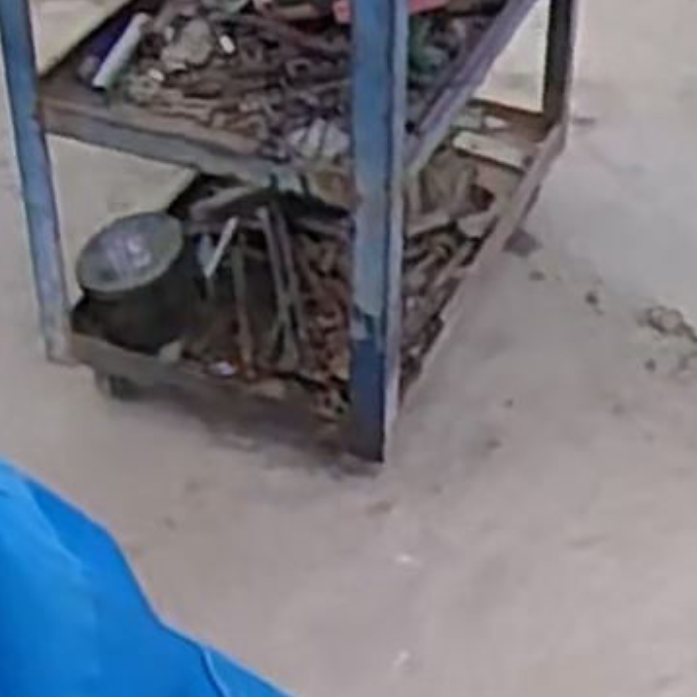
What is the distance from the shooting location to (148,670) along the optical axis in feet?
0.930

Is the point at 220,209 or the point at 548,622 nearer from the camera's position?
the point at 548,622

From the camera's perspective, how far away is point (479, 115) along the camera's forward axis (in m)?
2.042

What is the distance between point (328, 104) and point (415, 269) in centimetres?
35.0

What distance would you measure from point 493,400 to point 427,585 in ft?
0.989

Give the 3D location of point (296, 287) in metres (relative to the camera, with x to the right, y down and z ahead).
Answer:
(-0.060, -0.071, 1.811)

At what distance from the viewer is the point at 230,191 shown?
1.808 m

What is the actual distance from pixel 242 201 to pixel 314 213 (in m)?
0.107

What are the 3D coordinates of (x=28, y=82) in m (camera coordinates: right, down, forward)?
(-0.318, -0.263, 1.539)

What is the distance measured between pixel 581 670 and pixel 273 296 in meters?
0.582

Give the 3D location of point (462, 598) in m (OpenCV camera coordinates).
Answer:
(0.112, 0.243, 1.551)

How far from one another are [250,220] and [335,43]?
0.318 m

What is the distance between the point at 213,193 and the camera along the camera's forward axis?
1.790 m

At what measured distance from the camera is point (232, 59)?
1.657m

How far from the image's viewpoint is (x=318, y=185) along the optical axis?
4.666ft

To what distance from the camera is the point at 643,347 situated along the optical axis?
1.862m

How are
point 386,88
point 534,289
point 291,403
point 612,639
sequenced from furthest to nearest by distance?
1. point 534,289
2. point 291,403
3. point 612,639
4. point 386,88

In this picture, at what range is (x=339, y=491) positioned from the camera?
1709 millimetres

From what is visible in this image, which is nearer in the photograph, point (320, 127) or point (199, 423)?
point (320, 127)

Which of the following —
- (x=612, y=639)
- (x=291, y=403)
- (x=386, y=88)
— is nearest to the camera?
(x=386, y=88)

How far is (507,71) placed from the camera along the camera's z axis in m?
2.257

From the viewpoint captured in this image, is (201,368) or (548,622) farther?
(201,368)

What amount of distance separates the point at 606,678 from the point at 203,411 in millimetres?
532
